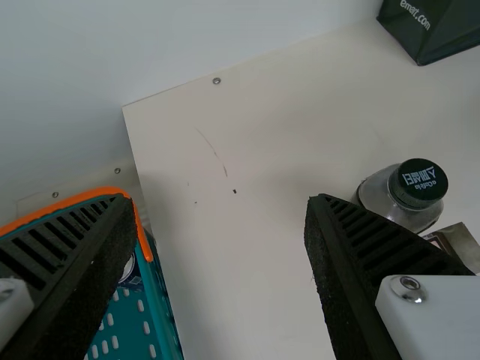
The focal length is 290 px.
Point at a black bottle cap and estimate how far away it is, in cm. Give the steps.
Location: (418, 181)
Edges: (399, 202), (437, 165)
Span in the image = sqrt((437 - 399)^2 + (202 - 165)^2) = 53 px
Physical span: about 4.2 cm
Depth = focal length * physical span / span in the image = 290 * 4.2 / 53 = 23.0 cm
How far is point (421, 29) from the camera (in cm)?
44.9
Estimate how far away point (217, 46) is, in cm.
46.8
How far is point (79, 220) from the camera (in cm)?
9.9
